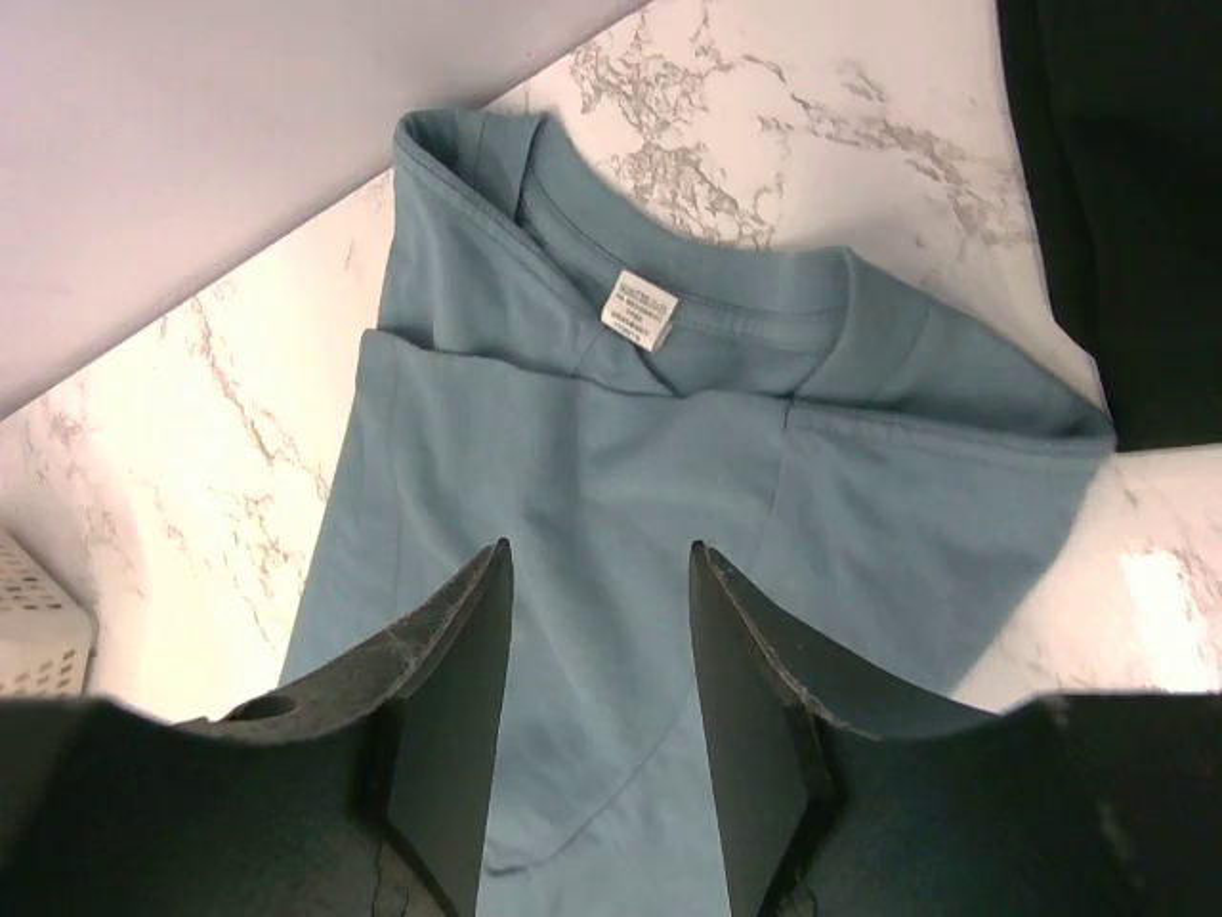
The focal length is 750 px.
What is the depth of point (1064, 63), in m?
0.193
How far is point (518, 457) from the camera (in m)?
0.299
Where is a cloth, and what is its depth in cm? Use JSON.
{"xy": [825, 425], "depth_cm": 23.7}
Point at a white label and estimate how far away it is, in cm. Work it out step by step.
Pixel: (638, 310)
Edges: (609, 296), (669, 326)
Apparent span = sqrt((669 - 609)^2 + (326 - 296)^2) = 67 px
Physical span ≈ 2.5 cm
Distance = focal length * physical span / apparent span = 750 * 2.5 / 67 = 28.0 cm
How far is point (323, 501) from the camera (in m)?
0.361
